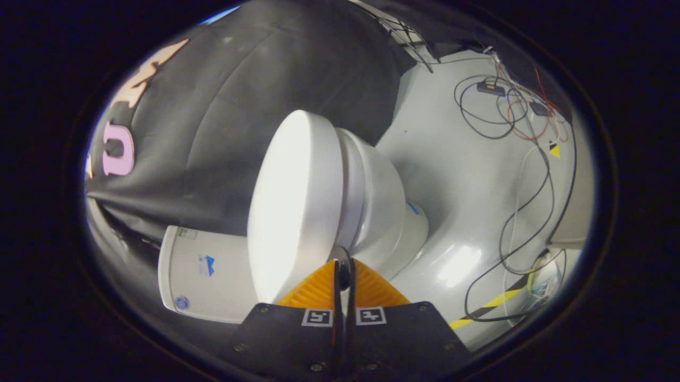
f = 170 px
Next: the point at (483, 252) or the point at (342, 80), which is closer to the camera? The point at (483, 252).
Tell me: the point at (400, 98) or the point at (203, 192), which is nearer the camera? The point at (203, 192).
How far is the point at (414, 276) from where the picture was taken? 0.468m.
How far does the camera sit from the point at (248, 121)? 0.481m.
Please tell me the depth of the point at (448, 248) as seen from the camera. 0.429m.
